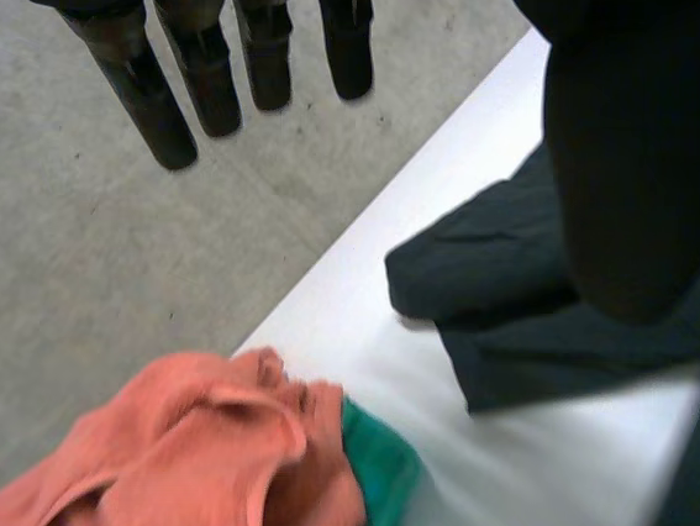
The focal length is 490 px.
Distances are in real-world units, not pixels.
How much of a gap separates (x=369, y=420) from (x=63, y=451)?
0.724 feet

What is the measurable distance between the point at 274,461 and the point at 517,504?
122 millimetres

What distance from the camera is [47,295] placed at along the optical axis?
1.938 ft

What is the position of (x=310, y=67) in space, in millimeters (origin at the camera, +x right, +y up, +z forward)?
(-57, 283, 696)

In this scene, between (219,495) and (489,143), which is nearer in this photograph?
(219,495)

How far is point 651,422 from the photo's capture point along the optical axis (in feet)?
0.734

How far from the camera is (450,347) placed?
0.354 m

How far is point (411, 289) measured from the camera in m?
0.391

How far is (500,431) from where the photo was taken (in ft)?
0.900

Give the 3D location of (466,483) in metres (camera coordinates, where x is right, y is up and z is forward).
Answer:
(0.064, -0.121, 0.265)

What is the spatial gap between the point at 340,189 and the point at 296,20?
0.807 ft

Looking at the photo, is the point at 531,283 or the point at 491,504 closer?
the point at 491,504

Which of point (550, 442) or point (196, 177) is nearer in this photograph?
point (550, 442)

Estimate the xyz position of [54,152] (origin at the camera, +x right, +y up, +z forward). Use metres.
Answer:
(-0.353, 0.132, 0.579)

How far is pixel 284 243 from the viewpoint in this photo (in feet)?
2.312

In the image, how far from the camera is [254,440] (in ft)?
0.903

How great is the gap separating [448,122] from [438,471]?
0.610 meters

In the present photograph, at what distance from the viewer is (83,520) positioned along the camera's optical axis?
0.308 meters

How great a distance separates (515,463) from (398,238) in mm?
341

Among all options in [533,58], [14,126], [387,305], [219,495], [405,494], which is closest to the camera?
[219,495]

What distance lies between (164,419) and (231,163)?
429mm

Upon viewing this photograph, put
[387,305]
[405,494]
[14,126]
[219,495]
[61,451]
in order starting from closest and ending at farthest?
1. [219,495]
2. [405,494]
3. [61,451]
4. [387,305]
5. [14,126]

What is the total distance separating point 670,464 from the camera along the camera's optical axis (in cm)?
20.6
